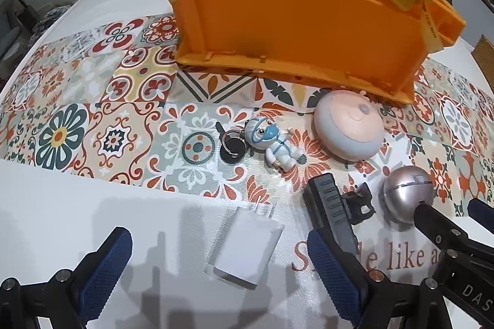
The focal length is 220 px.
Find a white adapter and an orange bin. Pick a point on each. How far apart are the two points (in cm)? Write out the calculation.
White adapter: pixel (251, 239), depth: about 14.6 cm
Orange bin: pixel (316, 17), depth: about 14.7 cm
Offset across the image: about 18.7 cm
Depth offset = 14.7 - 14.6 = 0.1 cm
Total distance = sqrt(offset across the image^2 + depth offset^2) = sqrt(18.7^2 + 0.1^2) = 18.7 cm
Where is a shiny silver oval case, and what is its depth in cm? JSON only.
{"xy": [409, 186], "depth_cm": 13.9}
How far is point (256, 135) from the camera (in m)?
0.175
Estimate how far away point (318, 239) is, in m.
0.101
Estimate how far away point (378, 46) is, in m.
0.149
